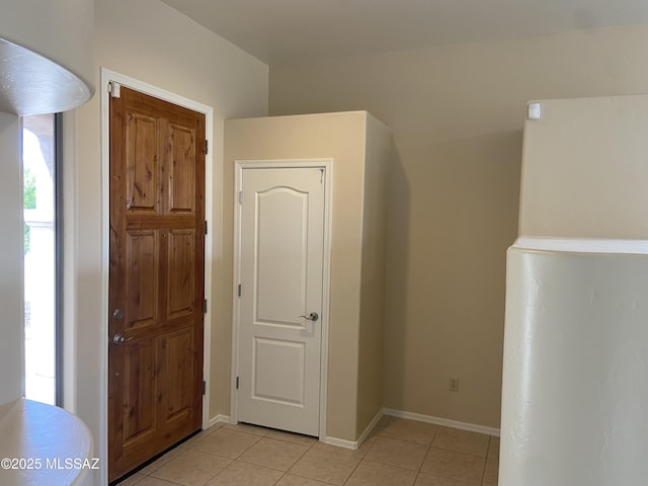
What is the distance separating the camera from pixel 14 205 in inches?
60.8

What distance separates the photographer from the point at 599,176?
2.59 m

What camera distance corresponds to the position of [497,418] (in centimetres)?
371

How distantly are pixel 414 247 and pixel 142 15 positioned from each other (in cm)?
247

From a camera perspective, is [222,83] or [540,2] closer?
[540,2]

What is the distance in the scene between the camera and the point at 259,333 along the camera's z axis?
369cm

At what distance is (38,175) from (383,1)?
7.13ft

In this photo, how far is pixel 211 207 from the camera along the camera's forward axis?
11.7ft

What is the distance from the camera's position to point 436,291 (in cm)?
381

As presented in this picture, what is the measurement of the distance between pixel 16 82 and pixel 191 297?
2462 millimetres

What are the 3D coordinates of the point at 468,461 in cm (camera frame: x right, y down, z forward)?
(98, 148, 331)

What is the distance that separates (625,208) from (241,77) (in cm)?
283

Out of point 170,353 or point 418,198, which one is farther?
point 418,198

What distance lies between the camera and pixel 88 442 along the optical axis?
4.07 feet

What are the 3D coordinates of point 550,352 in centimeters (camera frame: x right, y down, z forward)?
(47, 23, 100)

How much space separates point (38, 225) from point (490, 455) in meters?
3.18

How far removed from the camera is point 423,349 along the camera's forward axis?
12.7 feet

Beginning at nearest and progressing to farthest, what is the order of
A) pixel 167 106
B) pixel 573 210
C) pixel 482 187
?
1. pixel 573 210
2. pixel 167 106
3. pixel 482 187

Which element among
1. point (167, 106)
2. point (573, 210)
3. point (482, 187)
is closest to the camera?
point (573, 210)

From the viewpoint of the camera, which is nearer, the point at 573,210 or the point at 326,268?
the point at 573,210

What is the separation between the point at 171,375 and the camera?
327 centimetres

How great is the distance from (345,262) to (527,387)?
240cm

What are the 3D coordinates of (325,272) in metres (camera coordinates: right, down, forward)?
(0.01, 0.21, 3.47)
